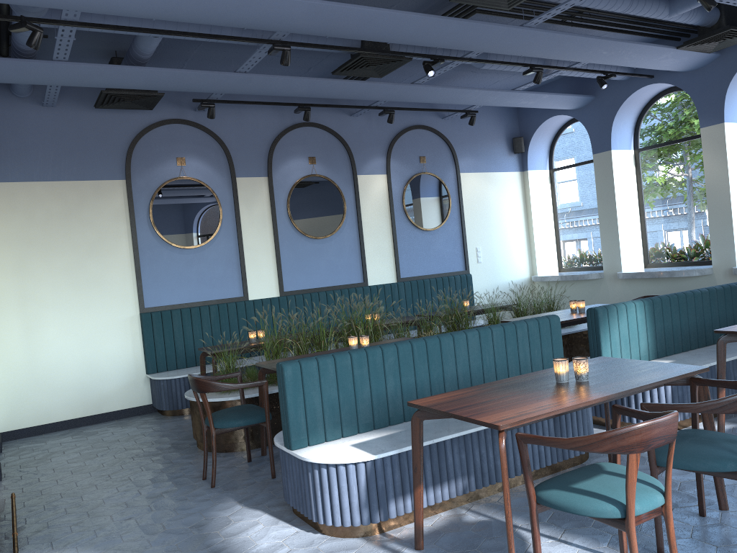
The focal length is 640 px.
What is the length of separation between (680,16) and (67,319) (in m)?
7.08

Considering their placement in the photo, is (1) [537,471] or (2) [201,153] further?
(2) [201,153]

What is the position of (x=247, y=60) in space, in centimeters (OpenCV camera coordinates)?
(-114, -204, 605)

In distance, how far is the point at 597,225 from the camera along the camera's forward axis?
973cm

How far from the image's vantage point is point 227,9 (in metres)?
4.61

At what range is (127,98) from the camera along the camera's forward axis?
662 cm

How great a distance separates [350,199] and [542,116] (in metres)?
3.44

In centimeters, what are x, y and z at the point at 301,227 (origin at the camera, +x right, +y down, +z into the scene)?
(-88, -64, 832)

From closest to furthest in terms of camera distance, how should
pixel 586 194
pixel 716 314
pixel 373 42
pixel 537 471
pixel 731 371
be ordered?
pixel 537 471 < pixel 731 371 < pixel 716 314 < pixel 373 42 < pixel 586 194

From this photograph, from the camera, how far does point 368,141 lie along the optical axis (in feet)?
29.1

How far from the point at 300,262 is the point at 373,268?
110cm

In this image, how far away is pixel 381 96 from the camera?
7437 millimetres

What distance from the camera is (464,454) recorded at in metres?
3.71

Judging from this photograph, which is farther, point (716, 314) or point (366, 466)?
point (716, 314)

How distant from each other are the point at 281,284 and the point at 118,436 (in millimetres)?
2719

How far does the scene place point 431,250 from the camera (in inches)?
368

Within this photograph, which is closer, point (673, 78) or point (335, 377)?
point (335, 377)

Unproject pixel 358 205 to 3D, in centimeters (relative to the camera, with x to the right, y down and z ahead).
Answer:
(-14, -97, 873)

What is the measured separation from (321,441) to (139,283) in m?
4.36

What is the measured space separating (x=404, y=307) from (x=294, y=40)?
4.17 meters

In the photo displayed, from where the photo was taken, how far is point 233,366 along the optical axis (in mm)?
5717

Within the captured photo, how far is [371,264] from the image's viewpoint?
8.83 m

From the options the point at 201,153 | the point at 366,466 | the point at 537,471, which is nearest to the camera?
the point at 366,466
